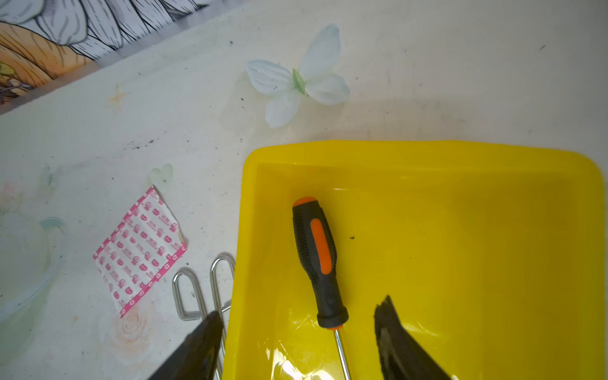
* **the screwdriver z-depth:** 16 cm.
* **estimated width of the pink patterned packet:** 12 cm.
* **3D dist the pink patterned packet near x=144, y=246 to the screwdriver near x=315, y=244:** 21 cm.
